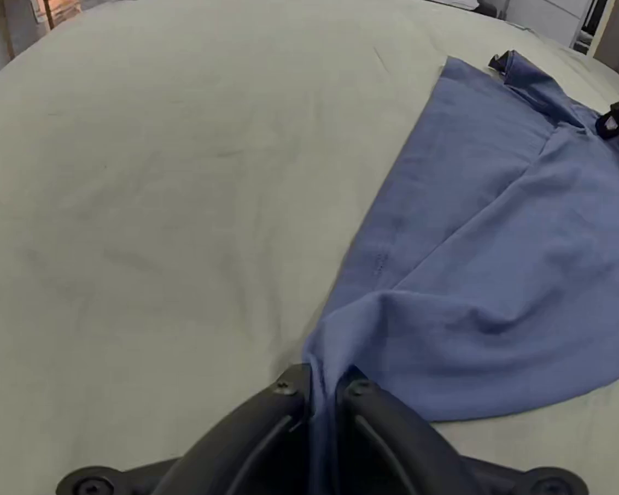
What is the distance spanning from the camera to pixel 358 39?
1.243ft

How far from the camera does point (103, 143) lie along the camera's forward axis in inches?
8.78

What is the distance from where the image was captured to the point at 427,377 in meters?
0.139

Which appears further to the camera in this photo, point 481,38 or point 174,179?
point 481,38

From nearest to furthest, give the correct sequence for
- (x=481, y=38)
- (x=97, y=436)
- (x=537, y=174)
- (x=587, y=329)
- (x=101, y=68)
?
(x=97, y=436)
(x=587, y=329)
(x=537, y=174)
(x=101, y=68)
(x=481, y=38)

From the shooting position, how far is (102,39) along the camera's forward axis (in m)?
0.426

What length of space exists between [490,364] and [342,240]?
0.108m

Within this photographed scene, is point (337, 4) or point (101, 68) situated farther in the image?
point (337, 4)

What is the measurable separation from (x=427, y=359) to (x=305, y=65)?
316mm

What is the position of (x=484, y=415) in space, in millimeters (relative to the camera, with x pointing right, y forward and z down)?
(89, 129, 88)

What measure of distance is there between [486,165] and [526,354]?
16.1 cm

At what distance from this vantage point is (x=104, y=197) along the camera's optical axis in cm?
18.7

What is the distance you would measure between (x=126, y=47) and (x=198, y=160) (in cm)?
37.1

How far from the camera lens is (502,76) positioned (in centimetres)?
34.9

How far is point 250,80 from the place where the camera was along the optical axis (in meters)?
0.284

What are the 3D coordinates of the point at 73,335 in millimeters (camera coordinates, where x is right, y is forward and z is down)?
(-126, 132, 48)

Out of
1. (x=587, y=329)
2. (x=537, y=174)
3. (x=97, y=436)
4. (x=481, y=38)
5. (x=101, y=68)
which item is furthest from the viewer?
(x=481, y=38)

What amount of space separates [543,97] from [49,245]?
54.7cm

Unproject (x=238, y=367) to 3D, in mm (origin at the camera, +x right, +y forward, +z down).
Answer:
(-32, 133, 55)

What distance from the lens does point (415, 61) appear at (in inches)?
13.51

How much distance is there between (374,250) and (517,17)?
3581 millimetres

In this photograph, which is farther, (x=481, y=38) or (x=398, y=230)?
(x=481, y=38)

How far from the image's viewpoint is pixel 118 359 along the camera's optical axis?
128 millimetres
